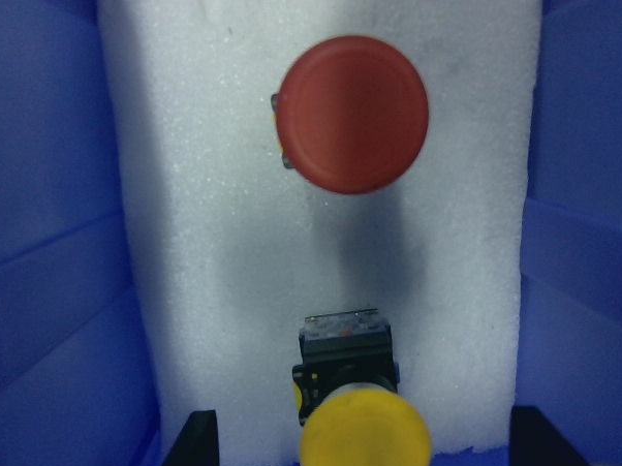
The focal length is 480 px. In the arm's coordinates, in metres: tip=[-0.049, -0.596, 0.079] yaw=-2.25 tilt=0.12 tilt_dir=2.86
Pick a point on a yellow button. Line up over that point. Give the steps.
Yellow button: pixel (366, 444)
Going straight down, the gripper lands at: (360, 421)
Error right in the picture ≈ -0.001 m
Error up in the picture ≈ 0.007 m (as if seen from straight overhead; perspective puts the point's pixel below the landing spot)
Picture right, in the arm's axes = (cos(yaw), sin(yaw)) = (cos(-2.25), sin(-2.25)) = (-0.628, -0.778)
Picture up, in the arm's axes = (-sin(yaw), cos(yaw)) = (0.778, -0.628)
Move = error right · picture right + error up · picture up = -0.001 · (-0.628, -0.778) + 0.007 · (0.778, -0.628) = (0.006, -0.004) m
Goal = tip + move = (-0.049, -0.596) + (0.006, -0.004) = (-0.043, -0.600) m
Length of the move = √(0.006² + (-0.004)²) = 0.007 m
Lined up to begin with (within 0.02 m)? 0.007 < 0.02, so yes
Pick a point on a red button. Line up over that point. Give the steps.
Red button: pixel (350, 114)
Going straight down, the gripper lands at: (360, 421)
Error right in the picture ≈ -0.006 m
Error up in the picture ≈ 0.098 m
Picture right, in the arm's axes = (cos(yaw), sin(yaw)) = (cos(-2.25), sin(-2.25)) = (-0.628, -0.778)
Picture up, in the arm's axes = (-sin(yaw), cos(yaw)) = (0.778, -0.628)
Move = error right · picture right + error up · picture up = -0.006 · (-0.628, -0.778) + 0.098 · (0.778, -0.628) = (0.080, -0.057) m
Goal = tip + move = (-0.049, -0.596) + (0.080, -0.057) = (0.031, -0.653) m
Length of the move = √(0.080² + (-0.057)²) = 0.098 m
Lined up to begin with (within 0.02 m)? 0.098 ≥ 0.02, so no
